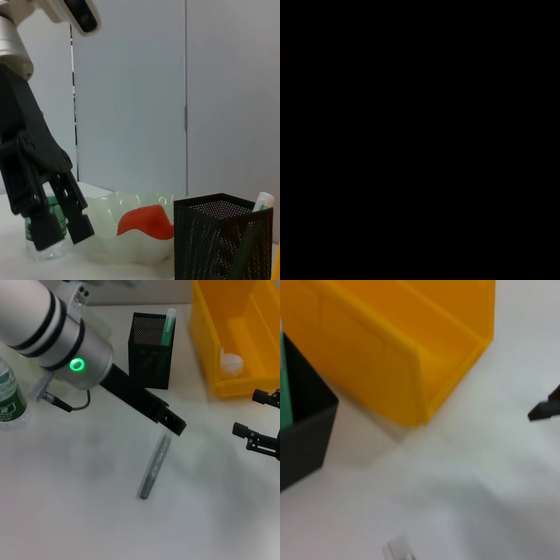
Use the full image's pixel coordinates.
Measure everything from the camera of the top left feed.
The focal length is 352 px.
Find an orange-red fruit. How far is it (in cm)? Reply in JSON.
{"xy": [145, 223], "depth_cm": 49.2}
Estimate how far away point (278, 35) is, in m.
0.51
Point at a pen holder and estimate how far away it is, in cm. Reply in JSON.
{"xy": [220, 239], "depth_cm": 33.0}
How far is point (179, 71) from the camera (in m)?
0.67
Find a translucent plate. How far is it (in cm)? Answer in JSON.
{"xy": [118, 242], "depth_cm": 44.9}
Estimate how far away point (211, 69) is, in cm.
61.2
